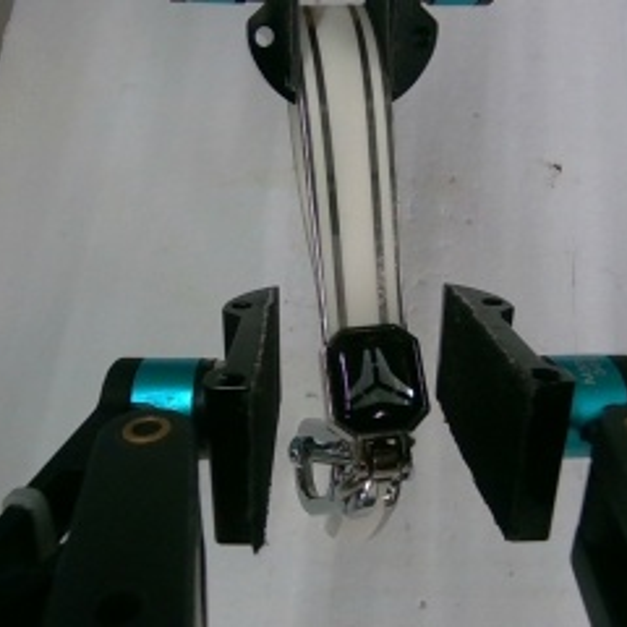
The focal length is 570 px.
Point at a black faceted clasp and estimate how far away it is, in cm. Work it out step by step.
Position in the image: (374, 359)
Edge pixels: (372, 328), (381, 430)
Apparent span = sqrt((381 - 372)^2 + (430 - 328)^2) = 102 px
Actual span ≈ 1.7 cm
Distance = focal length * actual span / apparent span = 570 * 1.7 / 102 = 9.5 cm
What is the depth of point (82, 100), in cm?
25.3
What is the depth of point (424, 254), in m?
0.244
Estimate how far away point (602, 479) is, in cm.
6.6
